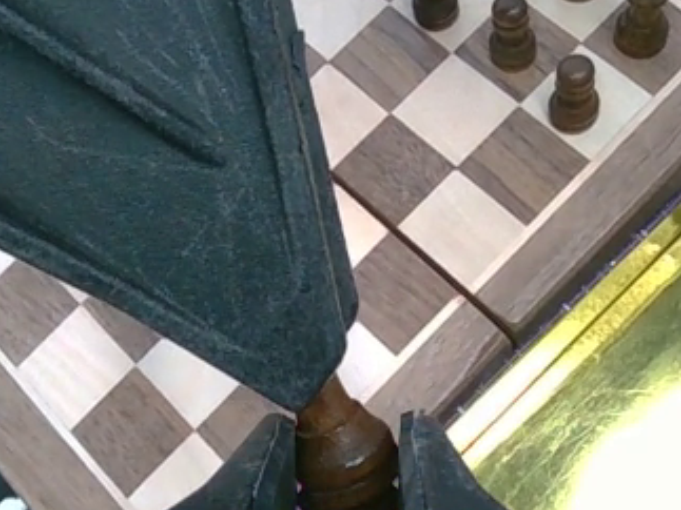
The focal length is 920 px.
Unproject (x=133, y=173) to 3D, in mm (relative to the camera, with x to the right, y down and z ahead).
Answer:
(-26, -10, 117)

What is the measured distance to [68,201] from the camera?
117 mm

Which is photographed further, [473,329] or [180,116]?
[473,329]

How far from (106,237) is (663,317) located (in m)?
0.21

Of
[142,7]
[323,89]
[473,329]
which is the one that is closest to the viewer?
[142,7]

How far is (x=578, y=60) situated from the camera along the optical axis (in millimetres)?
270

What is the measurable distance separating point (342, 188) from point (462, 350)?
68 millimetres

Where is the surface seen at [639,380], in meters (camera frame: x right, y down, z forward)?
(0.094, 0.039, 0.279)

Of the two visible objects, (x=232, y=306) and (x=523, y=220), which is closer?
(x=232, y=306)

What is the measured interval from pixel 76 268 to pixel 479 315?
0.589ft

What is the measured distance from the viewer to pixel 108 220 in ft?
0.39

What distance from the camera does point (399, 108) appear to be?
30.8cm

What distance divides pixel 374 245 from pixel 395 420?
57 mm

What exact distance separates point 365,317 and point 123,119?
6.98 inches

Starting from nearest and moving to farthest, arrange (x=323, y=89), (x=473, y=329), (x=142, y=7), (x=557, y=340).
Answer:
(x=142, y=7)
(x=557, y=340)
(x=473, y=329)
(x=323, y=89)

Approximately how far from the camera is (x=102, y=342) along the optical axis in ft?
1.00

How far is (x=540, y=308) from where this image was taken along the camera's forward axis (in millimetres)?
276

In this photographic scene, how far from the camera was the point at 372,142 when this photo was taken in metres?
0.31

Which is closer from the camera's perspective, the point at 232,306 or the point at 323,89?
the point at 232,306

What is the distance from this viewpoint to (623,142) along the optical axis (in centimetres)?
28.7

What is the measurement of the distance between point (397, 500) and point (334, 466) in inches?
0.49

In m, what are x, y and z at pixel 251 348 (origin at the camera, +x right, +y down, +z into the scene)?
(-0.012, 0.013, 0.124)

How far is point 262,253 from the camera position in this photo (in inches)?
4.77
